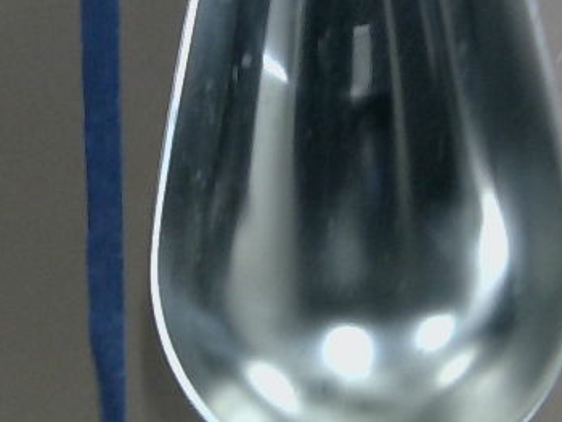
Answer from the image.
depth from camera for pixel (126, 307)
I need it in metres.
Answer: About 0.203 metres from the camera.
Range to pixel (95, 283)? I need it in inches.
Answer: 7.9 inches.
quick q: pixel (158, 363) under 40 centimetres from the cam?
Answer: yes
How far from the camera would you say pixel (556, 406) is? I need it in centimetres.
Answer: 21.9 centimetres, roughly.
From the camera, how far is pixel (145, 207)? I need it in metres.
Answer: It's roughly 0.200 metres from the lens.
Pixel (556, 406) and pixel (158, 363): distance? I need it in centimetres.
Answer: About 11.7 centimetres, straight-line.
